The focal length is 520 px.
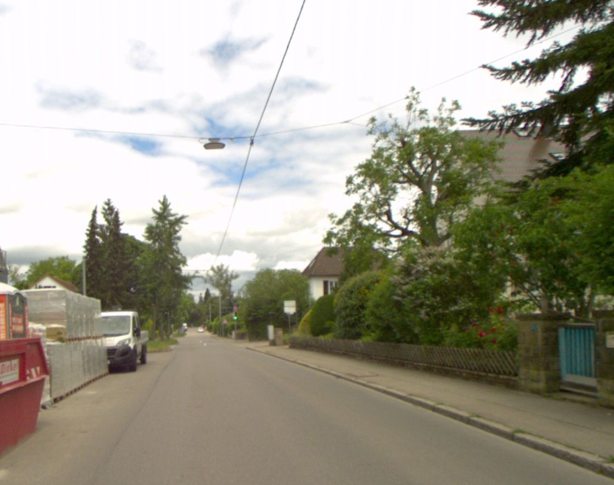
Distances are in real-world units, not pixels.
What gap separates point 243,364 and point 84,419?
11.5 meters

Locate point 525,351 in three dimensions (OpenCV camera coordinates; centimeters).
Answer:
(372, 199, 1017)

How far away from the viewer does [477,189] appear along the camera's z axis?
29.0 meters

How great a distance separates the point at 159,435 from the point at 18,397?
213 centimetres

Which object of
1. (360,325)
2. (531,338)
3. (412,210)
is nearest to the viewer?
(531,338)

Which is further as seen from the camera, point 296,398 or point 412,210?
point 412,210

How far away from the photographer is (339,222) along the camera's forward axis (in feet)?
81.5

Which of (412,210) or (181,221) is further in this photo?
(181,221)

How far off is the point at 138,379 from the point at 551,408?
10.9 meters

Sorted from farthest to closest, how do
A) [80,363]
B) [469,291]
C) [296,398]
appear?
[469,291] → [80,363] → [296,398]

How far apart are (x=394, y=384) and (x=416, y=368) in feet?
6.74

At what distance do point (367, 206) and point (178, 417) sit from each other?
16.7m

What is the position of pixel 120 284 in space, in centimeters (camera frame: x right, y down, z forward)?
(-1955, 416, 5178)

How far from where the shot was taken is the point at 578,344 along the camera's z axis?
9.35 m

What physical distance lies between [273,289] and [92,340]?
118ft

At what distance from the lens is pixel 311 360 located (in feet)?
66.8

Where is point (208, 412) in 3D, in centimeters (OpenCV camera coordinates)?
(-179, 306, 902)

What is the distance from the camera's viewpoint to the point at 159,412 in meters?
9.00

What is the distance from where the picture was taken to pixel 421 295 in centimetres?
1460

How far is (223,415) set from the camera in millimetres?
8666

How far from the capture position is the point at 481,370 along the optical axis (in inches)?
458

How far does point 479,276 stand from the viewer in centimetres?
1292

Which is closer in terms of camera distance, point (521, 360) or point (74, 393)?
point (521, 360)
